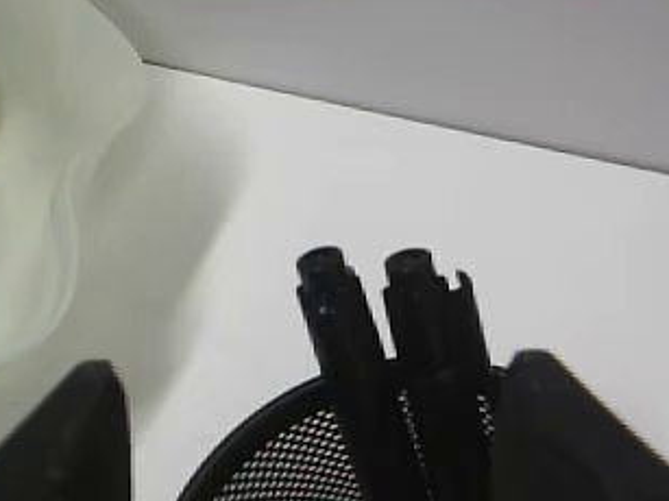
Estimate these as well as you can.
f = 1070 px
depth reading for the point at [598, 179] (centimetres)	32
depth of the point at [238, 40] (centimetres)	35
Distance (the point at [238, 40], the point at [129, 386]) (centimetres)	12
extra camera distance the point at [184, 168] compared to the point at [242, 343] (centimetres)	5
3D dist the point at [439, 203] to the point at [242, 343] (centimetres)	7
the point at [129, 386] z distance from camera (centimetres)	30
depth to the point at [271, 306] (centimetres)	31
